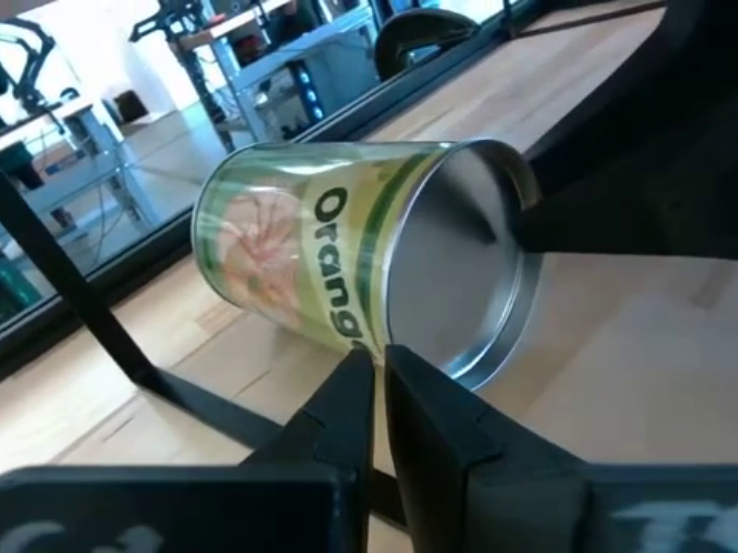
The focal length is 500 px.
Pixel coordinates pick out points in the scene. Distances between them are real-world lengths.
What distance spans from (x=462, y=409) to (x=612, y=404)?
7.0cm

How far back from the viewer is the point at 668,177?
11.9 cm

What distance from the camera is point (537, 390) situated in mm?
137

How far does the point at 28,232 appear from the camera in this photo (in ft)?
0.543

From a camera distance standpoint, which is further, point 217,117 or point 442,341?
point 217,117

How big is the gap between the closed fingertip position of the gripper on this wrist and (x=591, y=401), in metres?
0.059

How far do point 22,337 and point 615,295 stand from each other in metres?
0.278

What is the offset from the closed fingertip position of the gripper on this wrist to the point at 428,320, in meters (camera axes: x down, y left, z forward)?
(-0.008, -0.015, 0.028)

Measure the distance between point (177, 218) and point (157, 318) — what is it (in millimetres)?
85

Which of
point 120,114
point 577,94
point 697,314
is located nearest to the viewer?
point 697,314

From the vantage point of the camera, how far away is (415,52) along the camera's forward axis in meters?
0.436

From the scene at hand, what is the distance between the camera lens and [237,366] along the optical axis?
189 millimetres

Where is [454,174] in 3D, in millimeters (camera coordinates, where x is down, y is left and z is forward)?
(-27, -22, 133)

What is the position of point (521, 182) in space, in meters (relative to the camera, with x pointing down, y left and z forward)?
(-0.026, -0.042, 0.143)

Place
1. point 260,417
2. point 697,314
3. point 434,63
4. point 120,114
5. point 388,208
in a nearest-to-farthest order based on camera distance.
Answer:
point 388,208, point 697,314, point 260,417, point 434,63, point 120,114

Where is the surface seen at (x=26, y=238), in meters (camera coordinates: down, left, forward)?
(-0.013, 0.121, 0.166)

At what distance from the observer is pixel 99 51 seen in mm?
3102

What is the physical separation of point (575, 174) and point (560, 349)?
0.051 m

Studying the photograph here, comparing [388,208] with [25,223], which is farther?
[25,223]

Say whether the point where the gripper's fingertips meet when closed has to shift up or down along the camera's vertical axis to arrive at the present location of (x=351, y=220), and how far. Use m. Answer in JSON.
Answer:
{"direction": "up", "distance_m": 0.034}

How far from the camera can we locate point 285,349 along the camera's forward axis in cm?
18.8

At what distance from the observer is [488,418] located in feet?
0.241

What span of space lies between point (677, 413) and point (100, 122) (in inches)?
124.31

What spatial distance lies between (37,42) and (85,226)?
1080 mm

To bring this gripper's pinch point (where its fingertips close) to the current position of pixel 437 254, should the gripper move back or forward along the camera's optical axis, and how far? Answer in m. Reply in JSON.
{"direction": "forward", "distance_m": 0.026}

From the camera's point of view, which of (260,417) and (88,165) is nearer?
(260,417)

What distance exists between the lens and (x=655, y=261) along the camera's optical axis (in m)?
0.163
